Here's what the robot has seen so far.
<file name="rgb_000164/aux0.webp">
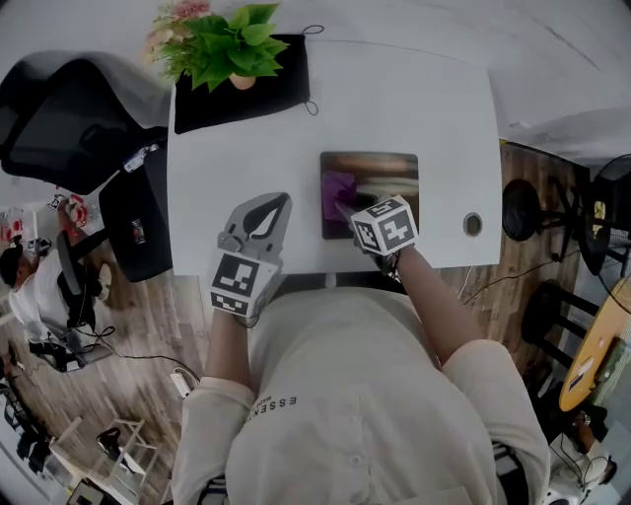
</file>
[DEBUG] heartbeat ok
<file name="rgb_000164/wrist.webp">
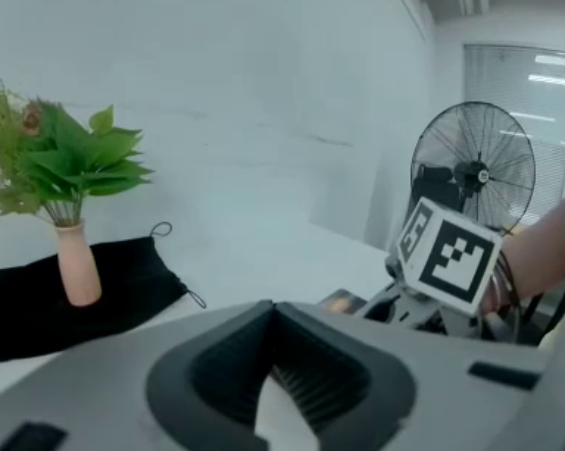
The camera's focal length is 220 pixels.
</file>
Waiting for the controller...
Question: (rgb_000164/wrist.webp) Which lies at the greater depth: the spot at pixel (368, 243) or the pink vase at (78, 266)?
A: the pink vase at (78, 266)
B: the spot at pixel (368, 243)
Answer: B

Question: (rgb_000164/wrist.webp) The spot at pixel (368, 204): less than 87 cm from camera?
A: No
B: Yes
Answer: A

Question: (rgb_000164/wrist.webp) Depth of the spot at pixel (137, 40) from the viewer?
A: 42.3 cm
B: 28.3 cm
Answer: B

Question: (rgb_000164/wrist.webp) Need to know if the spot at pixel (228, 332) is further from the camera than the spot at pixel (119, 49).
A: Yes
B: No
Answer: B

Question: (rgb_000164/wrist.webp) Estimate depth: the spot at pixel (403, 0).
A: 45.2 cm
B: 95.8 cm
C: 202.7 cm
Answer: B

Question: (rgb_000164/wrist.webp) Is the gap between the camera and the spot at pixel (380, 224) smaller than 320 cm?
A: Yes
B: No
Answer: A

